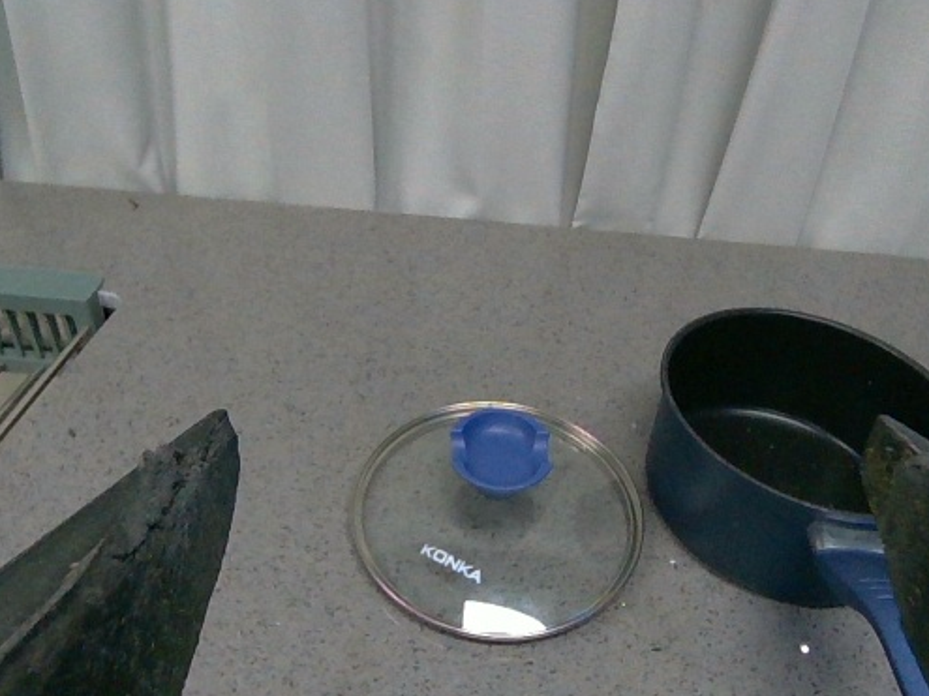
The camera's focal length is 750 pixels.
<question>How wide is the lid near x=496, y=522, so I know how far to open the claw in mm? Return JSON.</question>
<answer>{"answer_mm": 168}</answer>
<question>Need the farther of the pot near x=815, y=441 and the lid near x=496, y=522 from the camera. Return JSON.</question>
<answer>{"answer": "pot"}</answer>
